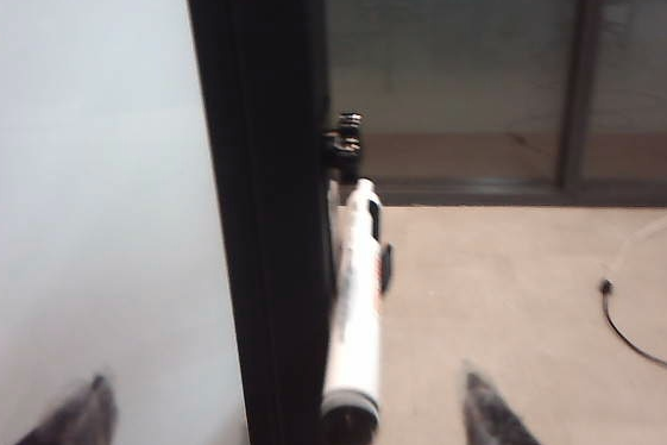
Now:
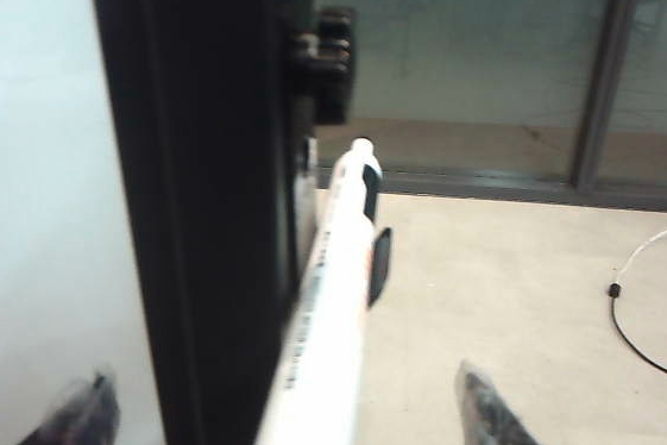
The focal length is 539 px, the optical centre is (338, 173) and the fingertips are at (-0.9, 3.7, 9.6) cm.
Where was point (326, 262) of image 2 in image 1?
[351, 269]
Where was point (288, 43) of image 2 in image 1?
[322, 139]
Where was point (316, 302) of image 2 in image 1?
[349, 295]
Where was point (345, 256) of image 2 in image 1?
[364, 265]
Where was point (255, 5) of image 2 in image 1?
[306, 126]
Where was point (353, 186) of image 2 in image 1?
[363, 216]
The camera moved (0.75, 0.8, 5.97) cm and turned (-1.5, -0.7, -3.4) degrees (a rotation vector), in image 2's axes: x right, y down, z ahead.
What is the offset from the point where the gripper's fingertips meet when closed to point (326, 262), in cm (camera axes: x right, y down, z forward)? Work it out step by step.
Match in image 1: (351, 269)
Lens distortion: small
With the camera's turn undone = (351, 269) rotated by (1.5, 0.7, 3.4) degrees = (352, 255)
Shift in x = 352 − 326 = 26 px
Pixels from centre = 352 − 338 = 14 px
Depth = (focal length × move right − pixels from centre × move ahead) / shift = (539 × 0.75 − 14 × 5.97) / 26 = (404.25 − 83.58) / 26 = 320.67 / 26 = 12.3 cm
Right of the camera = (x − centre x) × depth / focal length = (326 − 338) × 12.3 / 539 = -0.3 cm
Down from the camera = (y − centre y) × depth / focal length = (262 − 173) × 12.3 / 539 = 2.0 cm
From the fingertips = (right, down, depth) − fingertips = (-0.3, 2.0, 12.3) − (-0.9, 3.7, 9.6) = (0.6, -1.7, 2.7) cm
Between the fingers? no
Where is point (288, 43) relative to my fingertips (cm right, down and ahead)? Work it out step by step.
Match in image 1: (322, 139)
Lens distortion: small
With the camera's turn undone = (322, 139) rotated by (1.5, 0.7, 3.4) degrees = (331, 124)
Shift in y = 124 − 43 = 81 px
Pixels from centre = 124 − 173 = -49 px
Depth = (focal length × move down − pixels from centre × move ahead) / shift = (539 × 0.8 − (-49) × 5.97) / 81 = (431.2 − (-292.53)) / 81 = 723.73 / 81 = 8.9 cm
Right of the camera = (x − centre x) × depth / focal length = (288 − 338) × 8.9 / 539 = -0.8 cm
Down from the camera = (y − centre y) × depth / focal length = (43 − 173) × 8.9 / 539 = -2.1 cm
From the fingertips = (right, down, depth) − fingertips = (-0.8, -2.1, 8.9) − (-0.9, 3.7, 9.6) = (0.1, -5.8, -0.7) cm
Between the fingers? no
